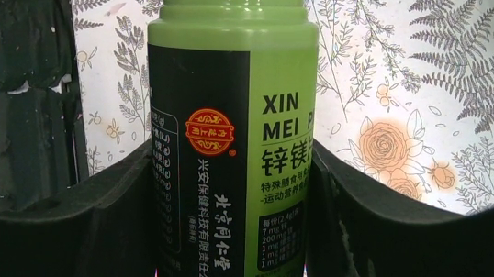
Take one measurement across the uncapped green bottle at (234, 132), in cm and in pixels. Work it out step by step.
Physical size ~ 4.4 cm
Opposite edges: (151, 132), (312, 132)
Size in the image = 312 - 151 = 161 px
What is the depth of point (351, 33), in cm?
31.1
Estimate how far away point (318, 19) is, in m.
0.31
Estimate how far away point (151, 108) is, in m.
0.10
